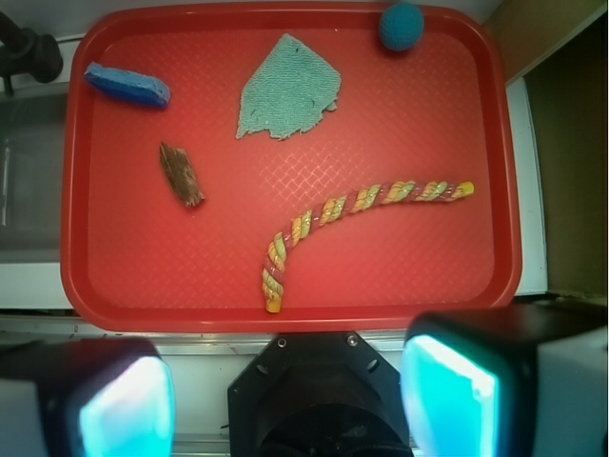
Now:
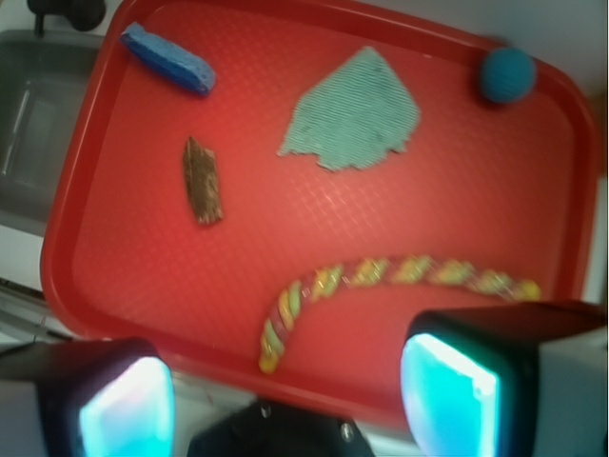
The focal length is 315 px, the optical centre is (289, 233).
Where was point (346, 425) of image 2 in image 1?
[350, 335]
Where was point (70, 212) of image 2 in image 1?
[78, 230]
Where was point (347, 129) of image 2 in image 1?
[286, 103]
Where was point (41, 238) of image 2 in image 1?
[57, 263]
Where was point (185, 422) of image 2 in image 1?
[219, 376]
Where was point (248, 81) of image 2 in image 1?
[197, 86]
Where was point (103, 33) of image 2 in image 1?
[66, 79]
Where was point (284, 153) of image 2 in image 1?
[241, 135]
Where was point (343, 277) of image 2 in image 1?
[314, 218]
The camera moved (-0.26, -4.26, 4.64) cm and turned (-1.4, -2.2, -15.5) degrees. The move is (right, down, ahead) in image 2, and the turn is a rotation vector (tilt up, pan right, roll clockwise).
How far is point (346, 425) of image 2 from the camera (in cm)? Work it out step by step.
In image 1: (350, 335)
Lens distortion: too large to triangulate
Estimated depth ≈ 21.7 cm
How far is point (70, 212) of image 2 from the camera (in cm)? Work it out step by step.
In image 1: (78, 230)
Lens distortion: too large to triangulate
Estimated depth ≈ 23.1 cm
